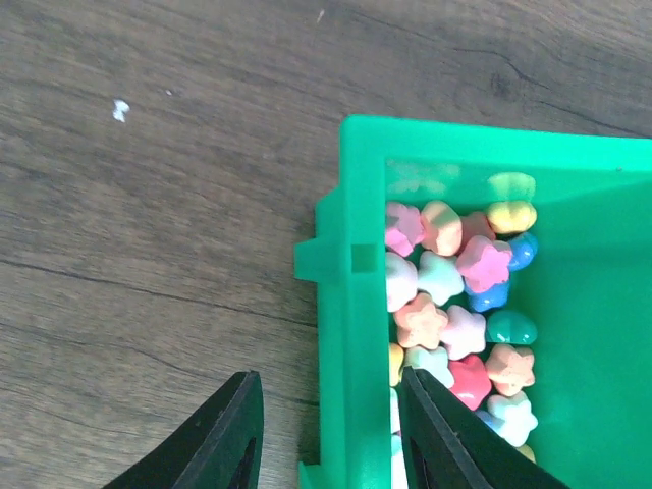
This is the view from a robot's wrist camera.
<question>To place the small white scrap at (123, 107) at the green plastic bin at (585, 289), which direction across the image would it travel, left or right?
[1] left
[2] right</question>
<answer>2</answer>
<question>Is 3.3 cm forward too short, in the sense that the gripper's fingertips would stop short of the green plastic bin at (585, 289)?
[1] Yes
[2] No</question>
<answer>1</answer>
<question>Is the green plastic bin at (585, 289) located up or down from the small white scrap at (123, 107), as seen in the picture?
[1] down
[2] up</question>
<answer>1</answer>
<question>Does 21 cm of forward motion undershoot the small white scrap at (123, 107), in terms of where the gripper's fingertips end up?
[1] Yes
[2] No</question>
<answer>2</answer>
